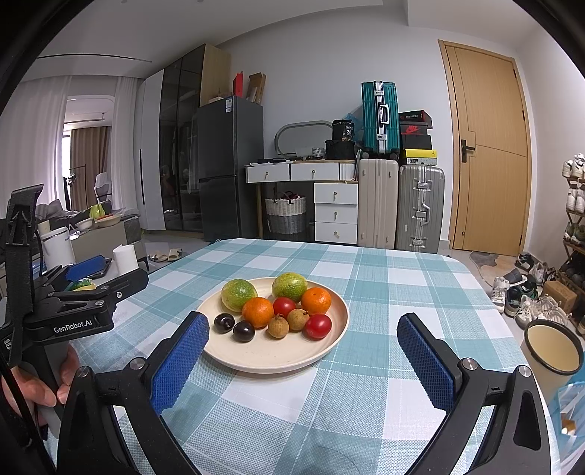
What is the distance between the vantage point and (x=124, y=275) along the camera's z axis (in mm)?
155

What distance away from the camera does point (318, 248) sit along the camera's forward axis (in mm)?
583

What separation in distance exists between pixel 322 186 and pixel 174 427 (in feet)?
5.670

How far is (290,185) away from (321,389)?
82.70 inches

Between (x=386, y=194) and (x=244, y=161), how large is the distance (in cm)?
130.0

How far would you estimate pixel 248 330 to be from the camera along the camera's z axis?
0.246 metres

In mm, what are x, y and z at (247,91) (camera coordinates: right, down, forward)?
(-533, -1676, 2203)

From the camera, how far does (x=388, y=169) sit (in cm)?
148.5

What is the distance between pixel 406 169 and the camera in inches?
56.41

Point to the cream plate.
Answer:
(331, 340)

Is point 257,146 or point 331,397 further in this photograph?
point 257,146

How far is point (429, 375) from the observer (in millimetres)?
59

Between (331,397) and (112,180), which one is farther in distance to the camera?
(112,180)

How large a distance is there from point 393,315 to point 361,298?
65 mm

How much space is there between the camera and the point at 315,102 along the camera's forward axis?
1995 mm

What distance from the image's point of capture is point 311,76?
1.925 metres

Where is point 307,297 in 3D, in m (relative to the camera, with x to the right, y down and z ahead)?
(0.020, 0.079, 0.295)
